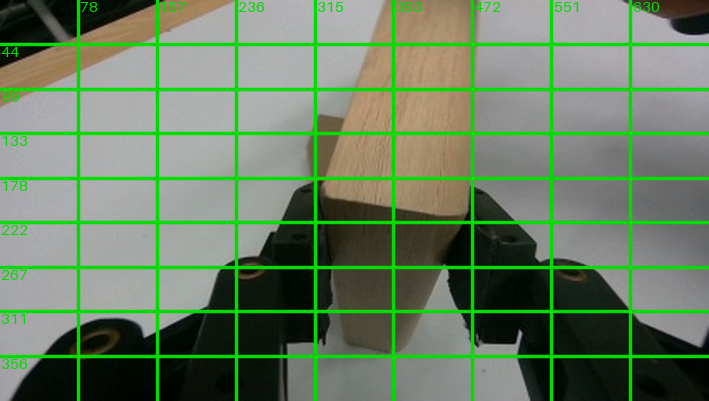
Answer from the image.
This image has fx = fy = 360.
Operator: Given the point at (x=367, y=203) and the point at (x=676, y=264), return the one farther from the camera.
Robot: The point at (x=676, y=264)
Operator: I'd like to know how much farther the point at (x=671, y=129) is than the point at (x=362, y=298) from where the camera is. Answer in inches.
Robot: Around 5.1 in
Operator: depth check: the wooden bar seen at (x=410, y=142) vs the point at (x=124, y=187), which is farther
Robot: The point at (x=124, y=187)
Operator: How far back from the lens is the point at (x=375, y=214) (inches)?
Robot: Around 2.9 in
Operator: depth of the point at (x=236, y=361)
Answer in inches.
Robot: Around 2.0 in
